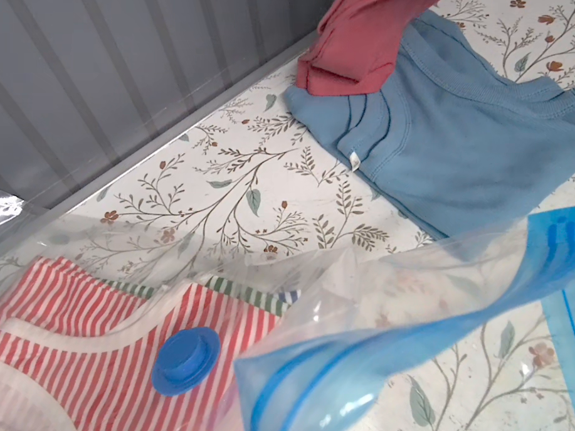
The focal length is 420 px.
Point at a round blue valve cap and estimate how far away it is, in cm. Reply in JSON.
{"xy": [189, 354], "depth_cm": 30.1}
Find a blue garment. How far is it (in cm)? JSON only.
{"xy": [464, 142], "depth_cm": 37.1}
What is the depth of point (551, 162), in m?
0.337
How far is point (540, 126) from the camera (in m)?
0.356
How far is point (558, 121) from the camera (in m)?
0.354
